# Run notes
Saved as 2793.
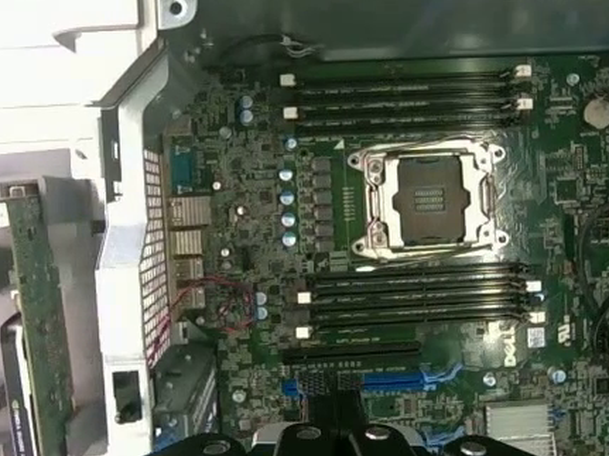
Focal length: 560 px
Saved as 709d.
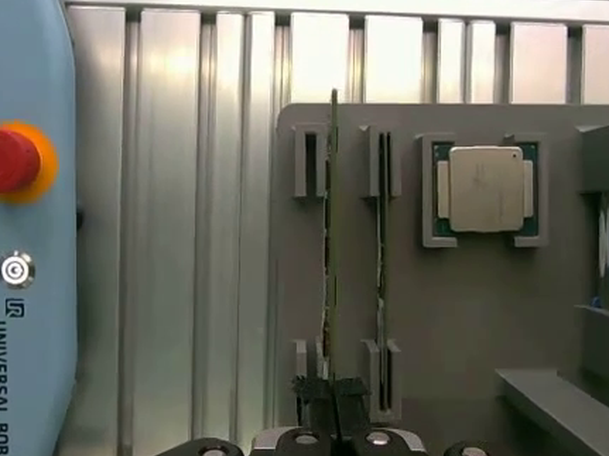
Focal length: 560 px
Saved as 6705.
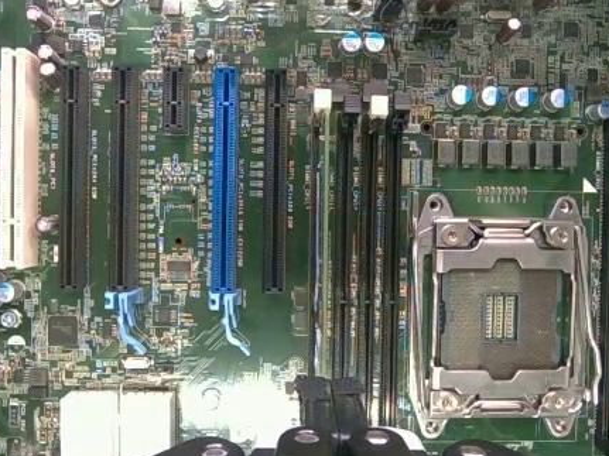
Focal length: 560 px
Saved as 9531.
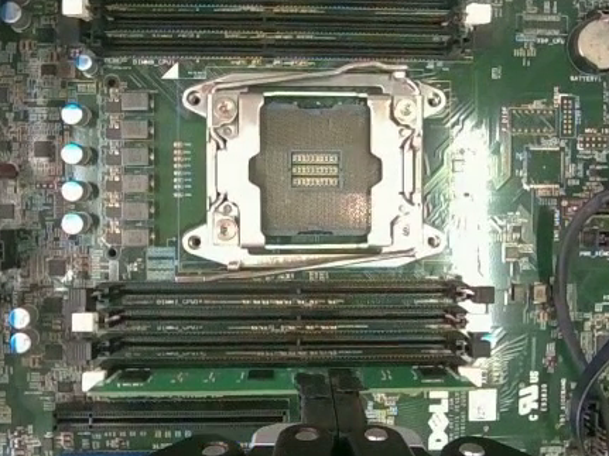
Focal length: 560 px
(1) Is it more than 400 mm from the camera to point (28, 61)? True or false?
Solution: false
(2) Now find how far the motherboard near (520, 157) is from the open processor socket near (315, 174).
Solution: 83 mm
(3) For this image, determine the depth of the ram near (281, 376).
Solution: 208 mm
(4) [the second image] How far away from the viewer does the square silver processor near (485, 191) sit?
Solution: 278 mm
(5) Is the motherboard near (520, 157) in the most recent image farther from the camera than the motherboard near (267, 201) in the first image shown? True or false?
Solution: false
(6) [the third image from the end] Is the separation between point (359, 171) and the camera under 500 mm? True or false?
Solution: true
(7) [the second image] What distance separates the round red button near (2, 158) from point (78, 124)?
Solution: 64 mm
